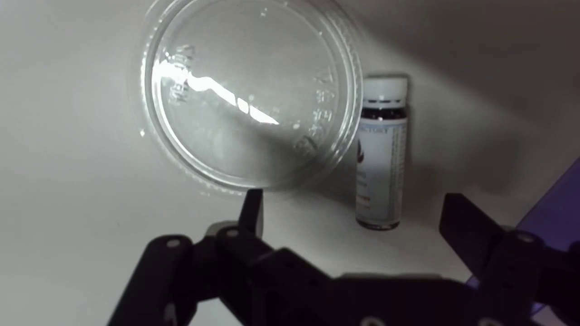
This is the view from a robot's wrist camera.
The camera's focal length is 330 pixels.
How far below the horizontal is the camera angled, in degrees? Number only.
73
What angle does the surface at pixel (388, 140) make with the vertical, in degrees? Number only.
84
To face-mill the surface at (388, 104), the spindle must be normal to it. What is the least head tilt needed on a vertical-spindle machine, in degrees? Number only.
24
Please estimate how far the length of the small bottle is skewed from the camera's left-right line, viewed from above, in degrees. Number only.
89
